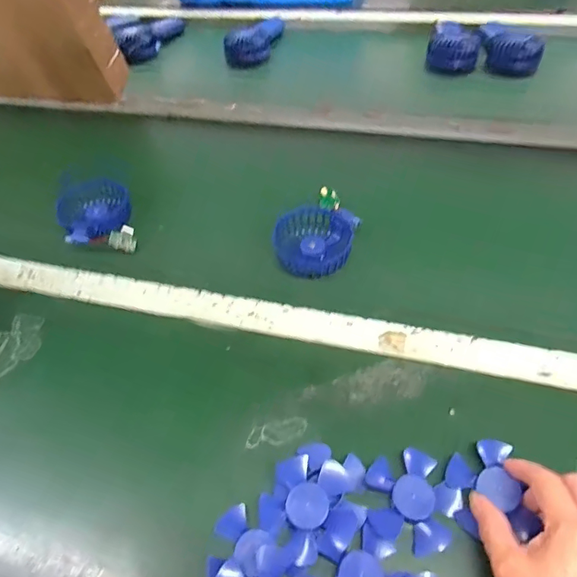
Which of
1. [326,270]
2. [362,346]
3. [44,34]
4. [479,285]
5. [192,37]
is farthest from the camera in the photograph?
[192,37]

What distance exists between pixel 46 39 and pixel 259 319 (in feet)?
1.901

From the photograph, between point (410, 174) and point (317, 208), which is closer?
point (317, 208)

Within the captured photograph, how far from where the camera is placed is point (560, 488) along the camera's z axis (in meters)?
0.304

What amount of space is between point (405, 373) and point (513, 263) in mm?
269

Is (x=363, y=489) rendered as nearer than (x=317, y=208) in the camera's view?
Yes

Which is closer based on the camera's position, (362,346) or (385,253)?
(362,346)

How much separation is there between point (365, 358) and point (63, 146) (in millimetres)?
853

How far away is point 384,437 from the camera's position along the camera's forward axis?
38.4cm

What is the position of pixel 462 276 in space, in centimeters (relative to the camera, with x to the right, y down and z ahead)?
(23.1, -1.5, 61.0)

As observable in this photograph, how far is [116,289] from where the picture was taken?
0.508 meters

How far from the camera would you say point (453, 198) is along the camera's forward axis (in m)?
0.628

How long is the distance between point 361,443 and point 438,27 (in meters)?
0.798

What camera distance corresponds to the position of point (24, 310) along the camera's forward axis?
1.624 feet

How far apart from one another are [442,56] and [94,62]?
0.569 m

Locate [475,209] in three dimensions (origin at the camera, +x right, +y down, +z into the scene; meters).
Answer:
(0.252, -0.106, 0.617)

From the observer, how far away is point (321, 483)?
34.4 cm

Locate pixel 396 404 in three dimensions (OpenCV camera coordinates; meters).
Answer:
(0.095, 0.101, 0.401)

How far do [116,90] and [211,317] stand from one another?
48.8cm

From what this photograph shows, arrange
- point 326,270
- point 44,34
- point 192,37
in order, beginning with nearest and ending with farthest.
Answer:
point 326,270
point 44,34
point 192,37

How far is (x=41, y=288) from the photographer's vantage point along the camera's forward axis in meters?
0.521

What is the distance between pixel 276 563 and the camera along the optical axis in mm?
324

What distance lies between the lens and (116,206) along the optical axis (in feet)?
1.940
